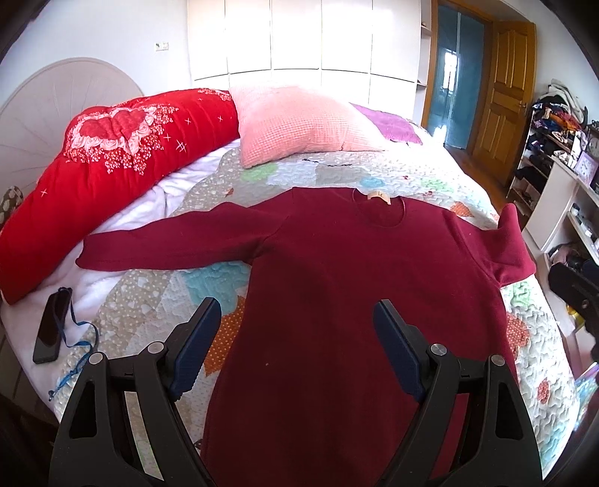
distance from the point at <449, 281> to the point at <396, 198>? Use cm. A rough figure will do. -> 21 cm
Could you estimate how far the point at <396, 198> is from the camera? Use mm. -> 416 mm
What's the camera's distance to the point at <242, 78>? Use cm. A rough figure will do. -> 167 cm
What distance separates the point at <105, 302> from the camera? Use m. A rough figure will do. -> 0.25 m
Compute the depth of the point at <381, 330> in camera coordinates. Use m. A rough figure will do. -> 0.10 m
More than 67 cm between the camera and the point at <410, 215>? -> no
